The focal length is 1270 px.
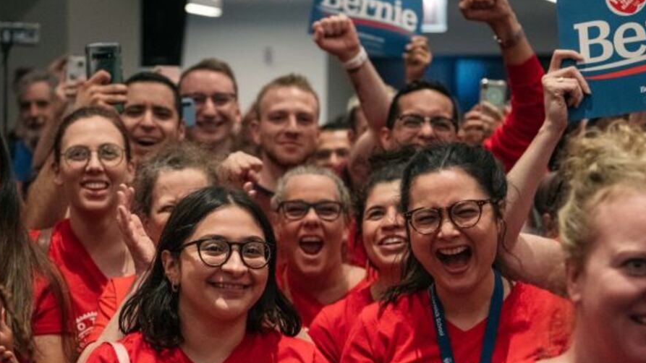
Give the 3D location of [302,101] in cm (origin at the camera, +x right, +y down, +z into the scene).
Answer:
(-9, -35, 557)

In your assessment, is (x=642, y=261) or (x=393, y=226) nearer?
(x=642, y=261)

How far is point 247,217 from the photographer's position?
321 centimetres

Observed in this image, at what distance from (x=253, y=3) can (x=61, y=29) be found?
824 centimetres

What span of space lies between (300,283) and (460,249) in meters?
1.12

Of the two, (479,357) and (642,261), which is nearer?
(642,261)

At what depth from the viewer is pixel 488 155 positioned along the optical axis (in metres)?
3.33

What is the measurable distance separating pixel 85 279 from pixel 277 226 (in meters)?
0.67

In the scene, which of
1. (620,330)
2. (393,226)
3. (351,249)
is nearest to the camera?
(620,330)

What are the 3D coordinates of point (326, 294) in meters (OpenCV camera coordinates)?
(0.01, 0.37, 4.19)

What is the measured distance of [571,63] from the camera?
3520 millimetres

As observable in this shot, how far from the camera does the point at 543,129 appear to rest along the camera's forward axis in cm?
328

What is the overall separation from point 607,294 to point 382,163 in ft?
7.51

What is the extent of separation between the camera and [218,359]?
3.07 m

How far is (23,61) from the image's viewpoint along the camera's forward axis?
38.2 feet

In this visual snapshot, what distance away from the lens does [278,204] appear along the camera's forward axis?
14.1 ft

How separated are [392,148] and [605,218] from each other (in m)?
2.54

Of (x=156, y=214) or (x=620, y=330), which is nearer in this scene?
(x=620, y=330)

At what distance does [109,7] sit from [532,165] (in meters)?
9.10

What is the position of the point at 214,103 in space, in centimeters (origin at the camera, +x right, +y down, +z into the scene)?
(-52, -37, 607)

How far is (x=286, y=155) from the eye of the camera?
544cm

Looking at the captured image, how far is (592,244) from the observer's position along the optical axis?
2.15m

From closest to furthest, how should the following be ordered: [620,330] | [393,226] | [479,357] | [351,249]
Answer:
[620,330] < [479,357] < [393,226] < [351,249]
